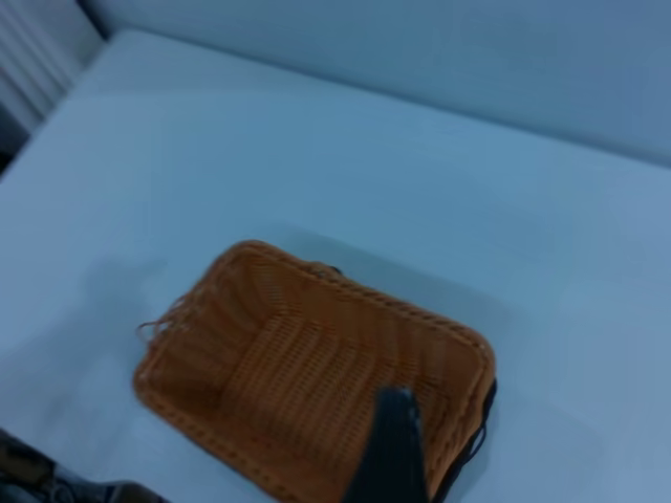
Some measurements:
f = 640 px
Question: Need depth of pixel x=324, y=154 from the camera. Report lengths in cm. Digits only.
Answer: 85.8

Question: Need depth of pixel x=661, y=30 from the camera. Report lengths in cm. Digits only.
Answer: 59.7

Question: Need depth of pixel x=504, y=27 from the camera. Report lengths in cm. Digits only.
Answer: 68.2

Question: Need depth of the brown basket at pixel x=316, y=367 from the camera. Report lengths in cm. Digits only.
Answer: 67.5

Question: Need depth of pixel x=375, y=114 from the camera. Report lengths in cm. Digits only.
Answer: 87.2

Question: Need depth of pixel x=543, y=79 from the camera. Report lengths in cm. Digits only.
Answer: 72.3

